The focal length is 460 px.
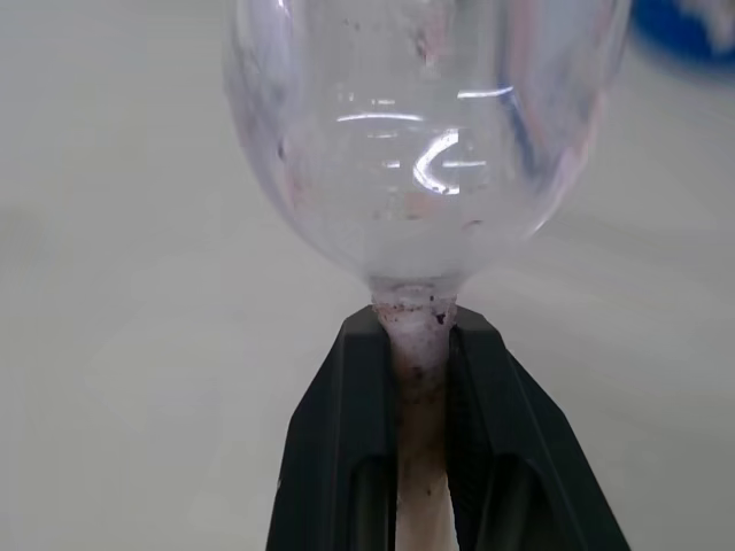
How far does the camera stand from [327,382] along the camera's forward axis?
2.80 inches

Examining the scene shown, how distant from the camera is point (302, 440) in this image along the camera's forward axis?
0.06 metres

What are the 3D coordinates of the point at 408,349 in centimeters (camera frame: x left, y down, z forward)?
(-0.8, 1.2, 7.6)

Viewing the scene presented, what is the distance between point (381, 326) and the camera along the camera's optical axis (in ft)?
0.26

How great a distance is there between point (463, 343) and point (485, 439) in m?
0.02

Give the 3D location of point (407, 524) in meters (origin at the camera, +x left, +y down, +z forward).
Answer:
(-0.008, 0.045, 0.081)

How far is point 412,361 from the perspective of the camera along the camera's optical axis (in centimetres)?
7.6

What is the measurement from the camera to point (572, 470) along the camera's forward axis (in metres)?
0.06

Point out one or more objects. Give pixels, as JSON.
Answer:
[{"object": "wine glass", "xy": [425, 138]}]

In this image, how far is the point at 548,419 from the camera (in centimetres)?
6.4

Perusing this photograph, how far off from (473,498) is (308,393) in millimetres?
29

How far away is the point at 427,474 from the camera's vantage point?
0.08 metres

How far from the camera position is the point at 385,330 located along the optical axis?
0.08 meters
